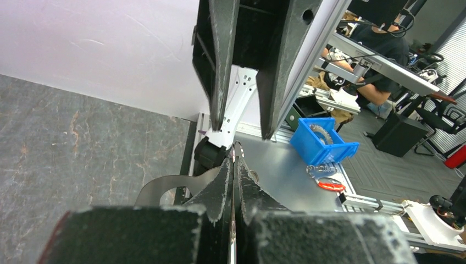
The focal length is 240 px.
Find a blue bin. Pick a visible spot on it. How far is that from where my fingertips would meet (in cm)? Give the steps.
Where the fingertips would meet: pixel (234, 162), depth ~ 14.9 cm
Blue bin: pixel (317, 153), depth ~ 82.7 cm
Ahead = object depth - fingertip depth = 82.7 - 14.9 = 67.8 cm
Right of the fingertips ~ 28.5 cm
Down from the fingertips ~ 5.5 cm
Distance = sqrt(ahead**2 + right**2 + down**2) = sqrt(67.8**2 + 28.5**2 + 5.5**2) = 73.8 cm
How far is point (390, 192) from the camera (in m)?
2.33
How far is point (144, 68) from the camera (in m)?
0.78
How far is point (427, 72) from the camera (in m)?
3.44
